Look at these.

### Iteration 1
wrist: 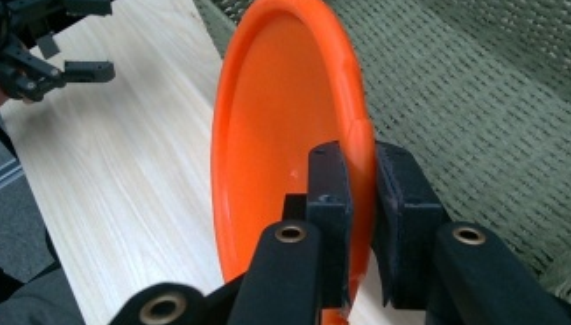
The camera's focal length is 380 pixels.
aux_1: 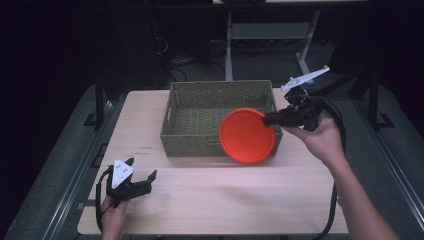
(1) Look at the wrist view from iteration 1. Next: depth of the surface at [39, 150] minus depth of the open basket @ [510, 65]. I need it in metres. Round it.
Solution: 0.09 m.
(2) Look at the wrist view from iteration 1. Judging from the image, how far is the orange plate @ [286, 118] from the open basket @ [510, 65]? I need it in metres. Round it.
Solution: 0.30 m.

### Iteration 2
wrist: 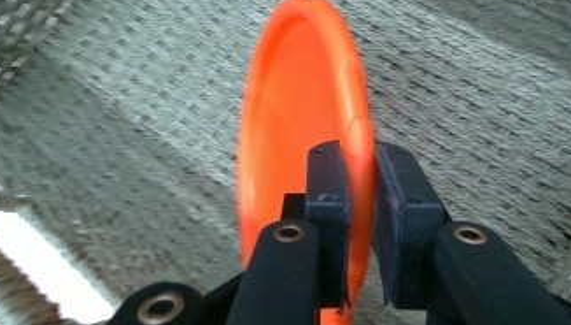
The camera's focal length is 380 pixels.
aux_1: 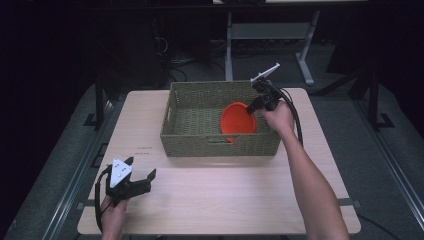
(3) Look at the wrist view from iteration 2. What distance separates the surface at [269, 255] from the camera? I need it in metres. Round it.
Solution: 0.07 m.
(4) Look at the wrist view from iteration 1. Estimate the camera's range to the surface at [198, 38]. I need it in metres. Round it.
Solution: 0.49 m.

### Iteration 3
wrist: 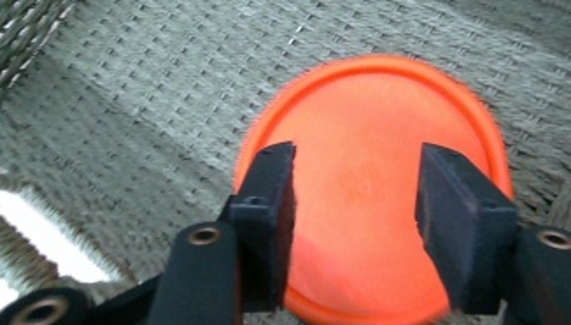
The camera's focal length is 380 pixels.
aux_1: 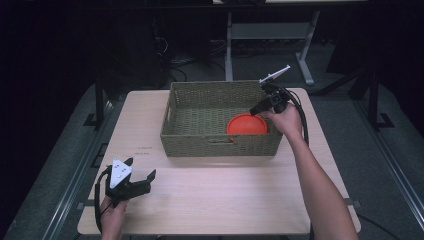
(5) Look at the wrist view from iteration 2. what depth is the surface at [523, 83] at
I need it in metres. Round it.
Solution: 0.20 m.
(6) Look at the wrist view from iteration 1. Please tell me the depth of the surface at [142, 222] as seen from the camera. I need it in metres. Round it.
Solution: 0.39 m.
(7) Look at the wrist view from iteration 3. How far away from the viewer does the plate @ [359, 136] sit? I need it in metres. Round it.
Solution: 0.21 m.
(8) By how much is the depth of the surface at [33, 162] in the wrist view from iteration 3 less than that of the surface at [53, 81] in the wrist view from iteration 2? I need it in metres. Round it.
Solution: 0.04 m.
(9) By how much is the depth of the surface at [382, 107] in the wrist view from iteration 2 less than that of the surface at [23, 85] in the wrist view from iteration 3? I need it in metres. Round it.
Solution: 0.09 m.
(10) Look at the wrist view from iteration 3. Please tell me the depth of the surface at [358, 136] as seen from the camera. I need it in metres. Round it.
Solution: 0.21 m.
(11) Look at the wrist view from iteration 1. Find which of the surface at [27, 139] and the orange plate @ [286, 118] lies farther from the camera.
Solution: The surface at [27, 139].
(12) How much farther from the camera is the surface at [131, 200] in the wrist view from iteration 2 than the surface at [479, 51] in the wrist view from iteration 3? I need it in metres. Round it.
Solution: 0.04 m.
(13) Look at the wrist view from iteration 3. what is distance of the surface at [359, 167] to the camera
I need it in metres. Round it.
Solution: 0.21 m.
